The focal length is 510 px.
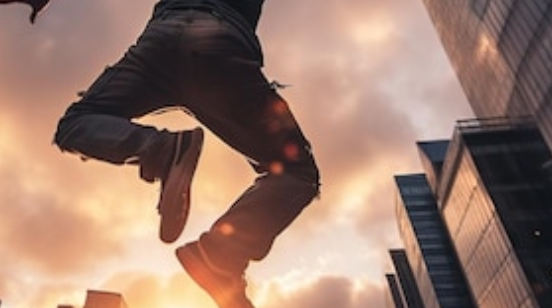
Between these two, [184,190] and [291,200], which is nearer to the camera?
[184,190]

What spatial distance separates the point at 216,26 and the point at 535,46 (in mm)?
49541

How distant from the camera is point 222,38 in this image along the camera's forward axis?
9.01 ft

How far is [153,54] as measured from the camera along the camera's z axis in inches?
110

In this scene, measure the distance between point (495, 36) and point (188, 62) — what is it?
2220 inches

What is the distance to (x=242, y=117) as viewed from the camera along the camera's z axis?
2.91 m

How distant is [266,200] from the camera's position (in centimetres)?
288

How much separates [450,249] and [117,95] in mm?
84666

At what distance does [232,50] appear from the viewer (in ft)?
9.03

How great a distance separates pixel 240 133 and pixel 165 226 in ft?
2.69

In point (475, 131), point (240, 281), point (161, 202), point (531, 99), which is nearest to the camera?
point (161, 202)

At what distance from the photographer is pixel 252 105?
2.85 meters

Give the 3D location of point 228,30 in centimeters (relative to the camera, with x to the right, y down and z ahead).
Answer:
(-28, -70, 282)

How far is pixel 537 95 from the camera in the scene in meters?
48.8

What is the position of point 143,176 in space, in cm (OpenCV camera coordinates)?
(-66, 10, 246)

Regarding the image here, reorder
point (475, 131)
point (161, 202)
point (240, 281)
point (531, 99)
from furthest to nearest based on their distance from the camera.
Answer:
point (475, 131), point (531, 99), point (240, 281), point (161, 202)

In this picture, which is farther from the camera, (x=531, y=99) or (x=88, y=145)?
(x=531, y=99)

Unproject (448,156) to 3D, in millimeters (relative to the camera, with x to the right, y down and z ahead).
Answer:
(20825, -211, 69510)

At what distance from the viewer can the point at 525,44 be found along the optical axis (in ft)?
157

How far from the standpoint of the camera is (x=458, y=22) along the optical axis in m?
64.7

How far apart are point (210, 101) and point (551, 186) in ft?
206

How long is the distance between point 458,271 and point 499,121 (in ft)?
83.2
